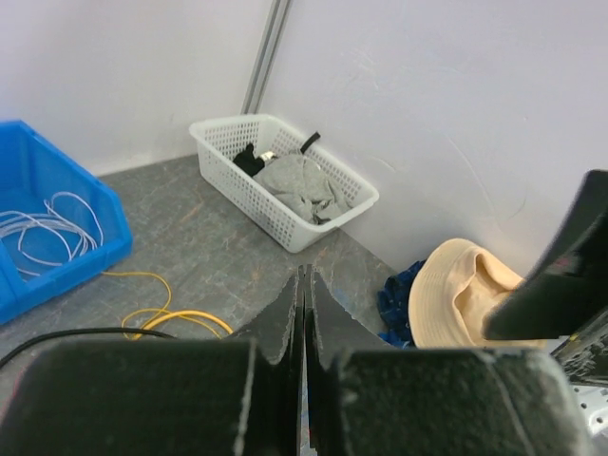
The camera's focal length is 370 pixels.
The camera sees the point at (370,65) at a depth of 28.5 in.
The point at (38,389) is at a depth of 1.2 in.
The camera is separated from the point at (487,84) by 24.5 in.
The point at (250,242) appears at a camera distance of 27.1 in.
Comparing how far the point at (260,133) and the point at (91,15) are from the camera, the nearer is the point at (91,15).
The distance of the point at (487,84) from the point at (91,15) is about 24.5 in.
The z-distance from the camera to the point at (10,186) is 22.2 in.
